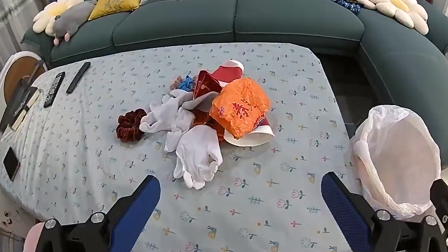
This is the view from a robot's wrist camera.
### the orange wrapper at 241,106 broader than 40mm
Yes.

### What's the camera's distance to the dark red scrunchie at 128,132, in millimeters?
I'd estimate 357mm.

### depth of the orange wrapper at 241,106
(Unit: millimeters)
That's 328mm.

